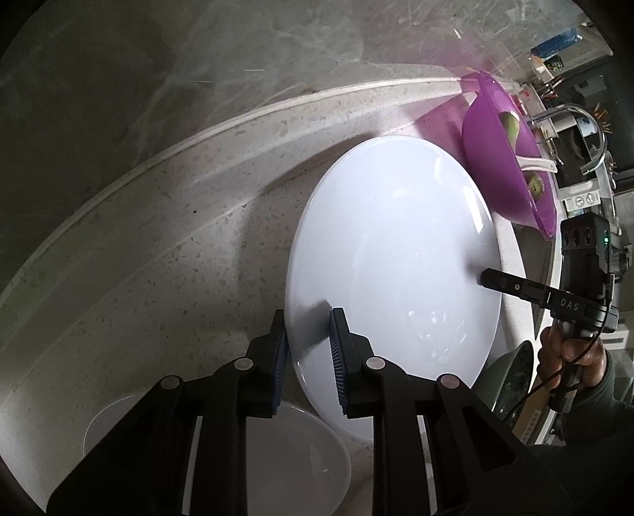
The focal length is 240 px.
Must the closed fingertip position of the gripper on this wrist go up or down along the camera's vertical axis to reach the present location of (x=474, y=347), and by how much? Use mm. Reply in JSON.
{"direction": "down", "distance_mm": 48}

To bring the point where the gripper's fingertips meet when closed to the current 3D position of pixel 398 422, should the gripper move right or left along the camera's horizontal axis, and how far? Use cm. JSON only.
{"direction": "right", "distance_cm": 2.3}

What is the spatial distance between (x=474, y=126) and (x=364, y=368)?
27.9 centimetres

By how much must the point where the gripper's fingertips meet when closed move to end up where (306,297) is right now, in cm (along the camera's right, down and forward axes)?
(-0.2, -1.7, -1.6)

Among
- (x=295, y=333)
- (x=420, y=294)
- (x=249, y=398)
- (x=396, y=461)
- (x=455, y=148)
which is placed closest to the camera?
(x=396, y=461)

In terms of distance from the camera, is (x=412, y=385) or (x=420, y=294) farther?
(x=420, y=294)

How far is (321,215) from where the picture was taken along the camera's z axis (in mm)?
125

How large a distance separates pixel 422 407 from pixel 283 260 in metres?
0.115

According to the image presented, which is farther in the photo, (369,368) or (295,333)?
(295,333)

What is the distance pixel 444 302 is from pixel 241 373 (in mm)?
176

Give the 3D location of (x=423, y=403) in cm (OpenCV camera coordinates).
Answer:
(3.5, 4.5, 6.1)

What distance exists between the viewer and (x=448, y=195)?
0.180 meters

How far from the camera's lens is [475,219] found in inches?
7.65

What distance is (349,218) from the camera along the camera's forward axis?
0.138m

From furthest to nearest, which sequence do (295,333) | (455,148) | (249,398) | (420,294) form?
(455,148) > (420,294) > (295,333) > (249,398)

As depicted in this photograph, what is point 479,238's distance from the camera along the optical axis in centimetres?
19.9

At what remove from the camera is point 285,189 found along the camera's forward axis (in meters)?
0.159

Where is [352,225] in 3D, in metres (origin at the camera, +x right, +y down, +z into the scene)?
(0.024, -0.020, 0.140)

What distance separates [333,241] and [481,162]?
0.726 ft

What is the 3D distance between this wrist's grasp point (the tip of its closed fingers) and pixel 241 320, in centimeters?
4.2

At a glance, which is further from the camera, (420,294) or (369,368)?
(420,294)

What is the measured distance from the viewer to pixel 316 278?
121 millimetres

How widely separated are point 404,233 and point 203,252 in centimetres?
13.6

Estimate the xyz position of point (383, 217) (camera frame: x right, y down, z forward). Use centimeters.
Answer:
(4.8, -2.8, 15.6)

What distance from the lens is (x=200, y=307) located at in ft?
0.425

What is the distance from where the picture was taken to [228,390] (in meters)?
0.062
